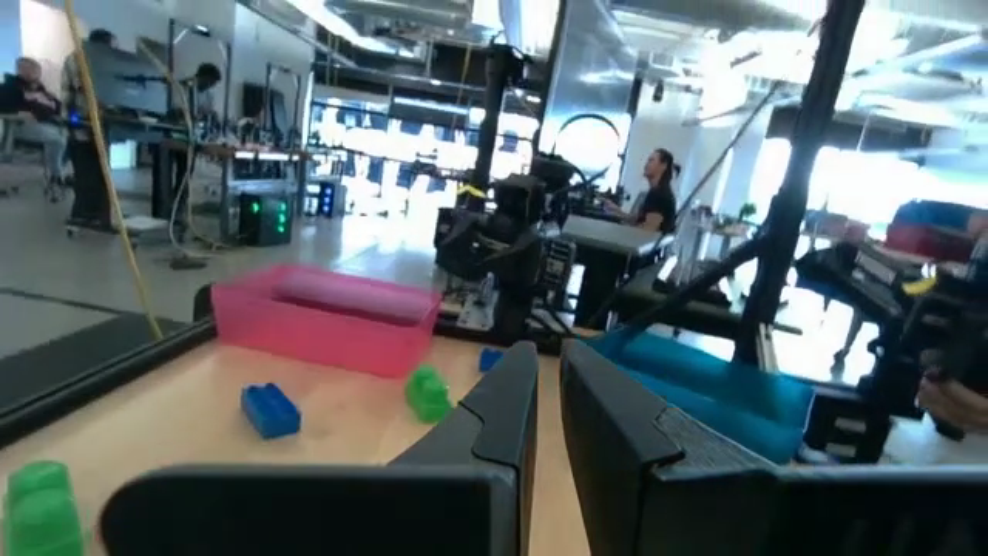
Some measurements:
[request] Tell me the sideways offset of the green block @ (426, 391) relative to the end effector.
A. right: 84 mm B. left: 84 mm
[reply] B
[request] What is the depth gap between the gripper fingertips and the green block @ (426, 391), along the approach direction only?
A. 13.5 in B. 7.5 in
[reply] A
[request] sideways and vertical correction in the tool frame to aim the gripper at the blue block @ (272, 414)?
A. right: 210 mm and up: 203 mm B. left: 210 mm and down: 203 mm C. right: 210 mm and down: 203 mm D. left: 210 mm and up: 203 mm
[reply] B
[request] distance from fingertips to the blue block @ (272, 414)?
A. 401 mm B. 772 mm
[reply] A
